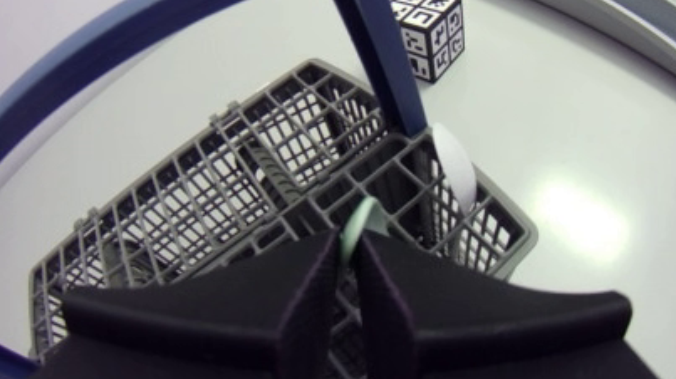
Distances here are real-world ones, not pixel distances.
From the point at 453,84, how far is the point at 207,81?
0.284 meters

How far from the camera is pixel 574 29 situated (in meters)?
0.319

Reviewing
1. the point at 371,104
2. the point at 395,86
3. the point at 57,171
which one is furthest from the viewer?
the point at 57,171

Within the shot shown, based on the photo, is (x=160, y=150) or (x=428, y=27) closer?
(x=428, y=27)

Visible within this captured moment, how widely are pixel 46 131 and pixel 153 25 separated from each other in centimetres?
59.0

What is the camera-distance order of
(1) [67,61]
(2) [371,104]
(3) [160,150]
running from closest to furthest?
(1) [67,61], (2) [371,104], (3) [160,150]

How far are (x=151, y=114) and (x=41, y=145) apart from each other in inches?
10.51

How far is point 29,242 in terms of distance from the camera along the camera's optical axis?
362mm

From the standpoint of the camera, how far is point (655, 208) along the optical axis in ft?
0.679

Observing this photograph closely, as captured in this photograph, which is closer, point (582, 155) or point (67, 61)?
point (67, 61)

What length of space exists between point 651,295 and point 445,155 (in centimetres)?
19.1

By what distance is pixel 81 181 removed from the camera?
0.391 metres

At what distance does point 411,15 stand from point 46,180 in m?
0.510

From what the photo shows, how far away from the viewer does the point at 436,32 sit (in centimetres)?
29.0

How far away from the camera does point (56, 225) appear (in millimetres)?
362

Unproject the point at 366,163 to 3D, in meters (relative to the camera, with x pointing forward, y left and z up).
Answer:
(0.154, -0.012, 0.010)

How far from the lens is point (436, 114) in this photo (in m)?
0.308

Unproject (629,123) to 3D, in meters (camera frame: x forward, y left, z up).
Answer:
(0.247, -0.245, 0.047)

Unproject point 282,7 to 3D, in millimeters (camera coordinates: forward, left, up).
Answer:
(478, 78, 249)

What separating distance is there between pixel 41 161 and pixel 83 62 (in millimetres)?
546

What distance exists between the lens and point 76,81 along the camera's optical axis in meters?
0.071

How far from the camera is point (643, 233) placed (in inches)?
7.96
